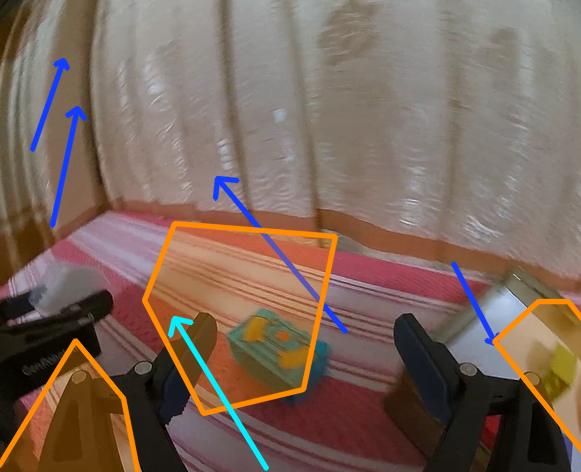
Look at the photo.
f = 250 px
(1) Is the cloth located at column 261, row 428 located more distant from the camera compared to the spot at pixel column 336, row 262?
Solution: No.
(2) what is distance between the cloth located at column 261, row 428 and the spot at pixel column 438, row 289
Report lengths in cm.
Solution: 22.5 centimetres.
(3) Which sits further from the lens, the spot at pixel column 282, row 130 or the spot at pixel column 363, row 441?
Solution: The spot at pixel column 282, row 130.
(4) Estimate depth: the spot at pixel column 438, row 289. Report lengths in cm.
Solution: 24.0 centimetres.
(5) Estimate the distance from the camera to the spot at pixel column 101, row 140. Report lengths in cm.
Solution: 39.3 centimetres.
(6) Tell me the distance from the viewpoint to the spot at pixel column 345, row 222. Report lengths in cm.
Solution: 31.8 centimetres.
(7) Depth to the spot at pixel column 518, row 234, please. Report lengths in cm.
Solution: 20.8 centimetres.
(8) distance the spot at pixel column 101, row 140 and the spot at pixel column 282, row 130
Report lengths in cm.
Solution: 42.2 centimetres.
